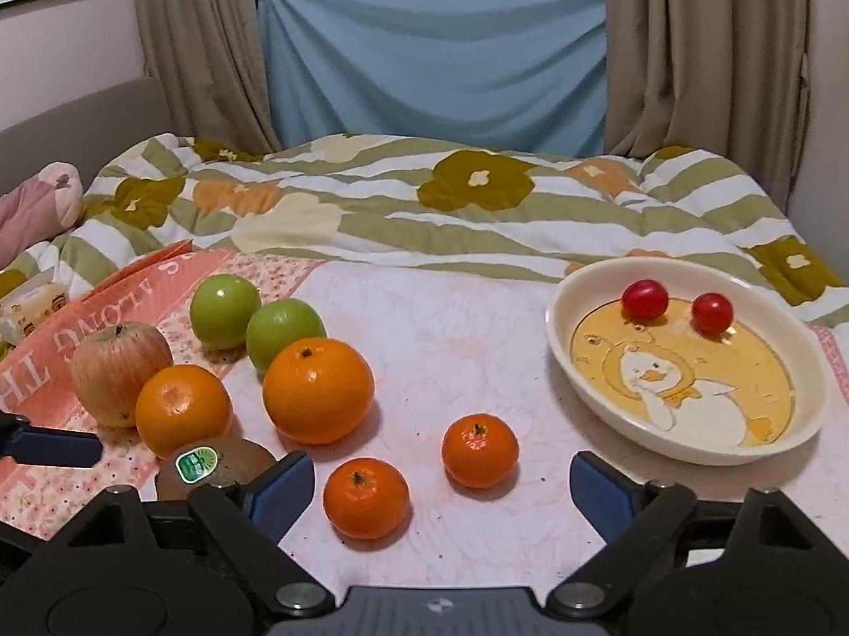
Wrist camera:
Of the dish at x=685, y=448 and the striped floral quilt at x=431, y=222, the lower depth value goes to the dish.
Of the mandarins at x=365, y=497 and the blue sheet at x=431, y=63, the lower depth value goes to the mandarins.
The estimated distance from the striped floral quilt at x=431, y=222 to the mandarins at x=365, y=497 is 72.2 cm.
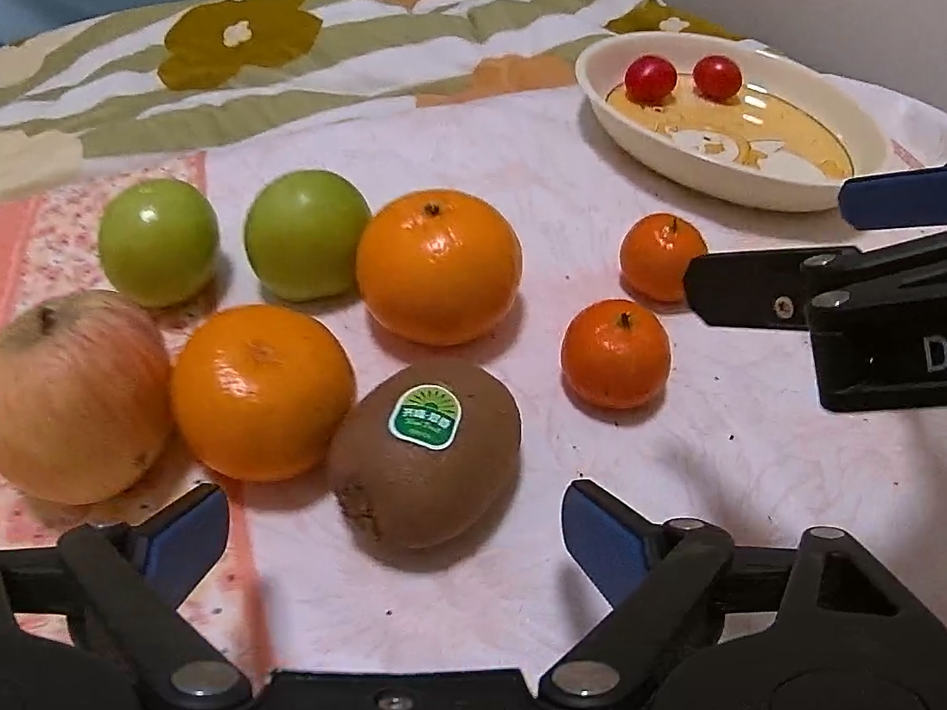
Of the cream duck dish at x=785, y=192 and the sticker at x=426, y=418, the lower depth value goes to the sticker.
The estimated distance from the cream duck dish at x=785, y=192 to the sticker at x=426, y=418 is 21.6 cm.
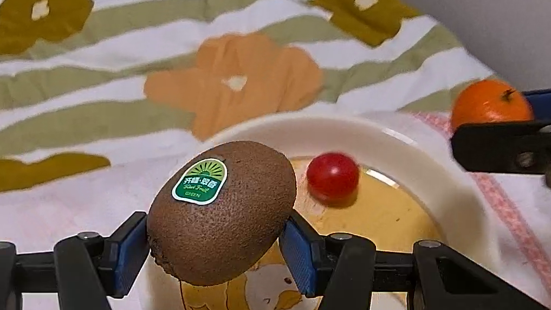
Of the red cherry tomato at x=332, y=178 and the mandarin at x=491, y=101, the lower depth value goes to the mandarin.
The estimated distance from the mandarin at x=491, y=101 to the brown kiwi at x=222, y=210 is 11.2 cm.
